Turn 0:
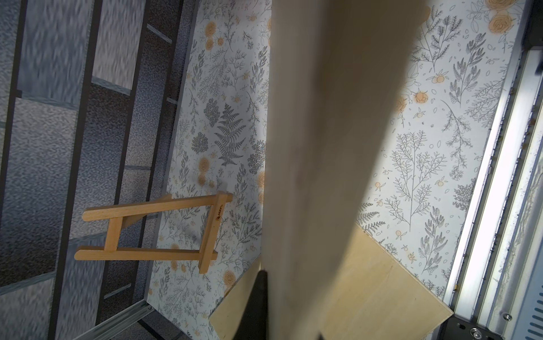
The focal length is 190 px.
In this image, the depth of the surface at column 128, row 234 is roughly 57 centimeters.
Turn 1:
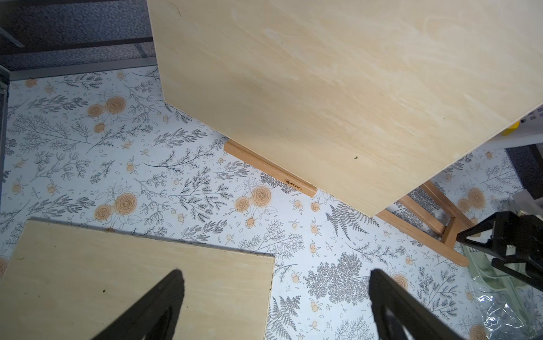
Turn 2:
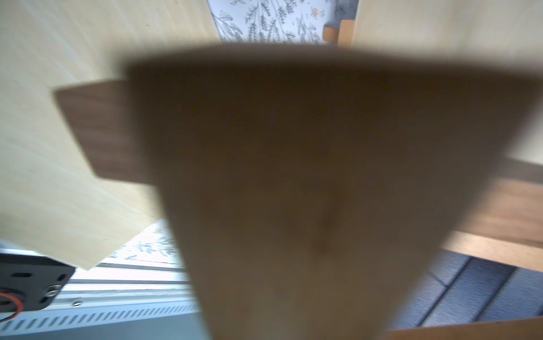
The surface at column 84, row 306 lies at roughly 29 centimeters from the camera.
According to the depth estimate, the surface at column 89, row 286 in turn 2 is 28 centimeters from the camera.
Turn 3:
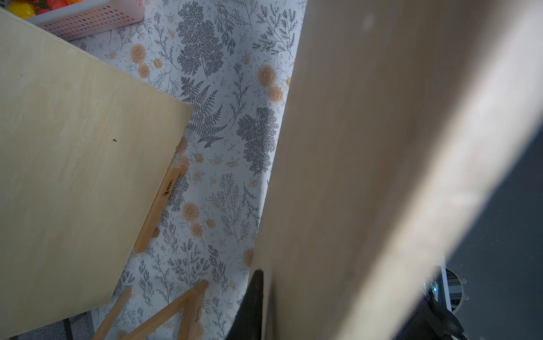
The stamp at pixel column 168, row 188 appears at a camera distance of 39 centimeters.
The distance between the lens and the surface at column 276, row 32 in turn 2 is 27 centimeters.
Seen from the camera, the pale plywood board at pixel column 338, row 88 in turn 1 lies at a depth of 23 centimeters.
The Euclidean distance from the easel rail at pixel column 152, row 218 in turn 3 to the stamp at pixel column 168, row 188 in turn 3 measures 7 centimeters.
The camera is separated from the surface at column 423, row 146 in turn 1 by 24 centimeters.
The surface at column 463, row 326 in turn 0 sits 31 centimeters from the camera.
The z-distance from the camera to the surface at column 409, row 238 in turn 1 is 41 centimeters.
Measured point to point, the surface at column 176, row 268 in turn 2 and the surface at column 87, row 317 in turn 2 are 13 centimeters apart.
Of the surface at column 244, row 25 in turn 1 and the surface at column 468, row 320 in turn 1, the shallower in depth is the surface at column 244, row 25 in turn 1.
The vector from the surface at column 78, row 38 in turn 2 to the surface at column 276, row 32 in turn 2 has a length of 22 centimeters.
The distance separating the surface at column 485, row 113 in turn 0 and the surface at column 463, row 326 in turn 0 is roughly 33 centimeters.
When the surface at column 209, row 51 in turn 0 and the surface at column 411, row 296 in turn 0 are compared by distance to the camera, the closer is the surface at column 411, row 296 in turn 0.
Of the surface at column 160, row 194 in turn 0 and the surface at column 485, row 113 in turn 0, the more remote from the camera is the surface at column 160, row 194 in turn 0.
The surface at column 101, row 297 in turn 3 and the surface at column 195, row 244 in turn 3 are 20 centimeters apart.
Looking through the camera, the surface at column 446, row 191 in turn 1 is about 45 centimeters away.
